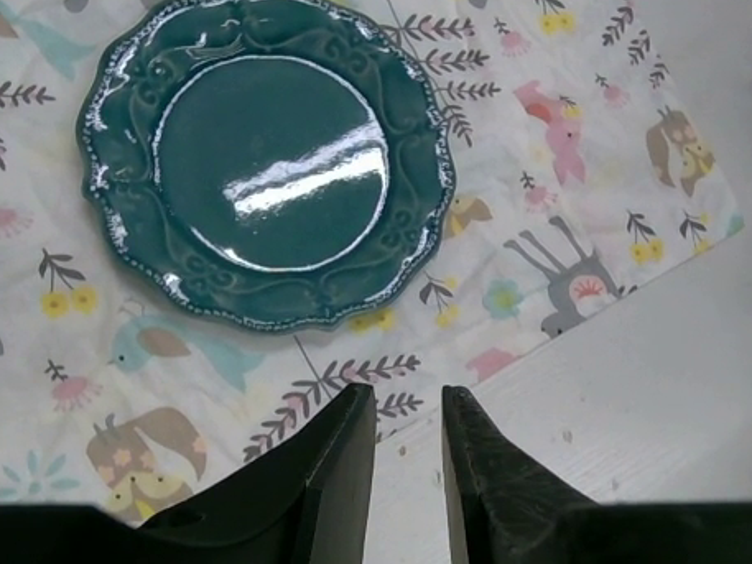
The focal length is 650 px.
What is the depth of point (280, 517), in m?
0.07
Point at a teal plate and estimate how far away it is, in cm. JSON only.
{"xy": [269, 168], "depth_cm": 37.3}
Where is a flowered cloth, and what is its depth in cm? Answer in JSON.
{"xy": [56, 382], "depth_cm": 33.4}
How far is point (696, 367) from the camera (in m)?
0.45
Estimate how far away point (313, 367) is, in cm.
37.3
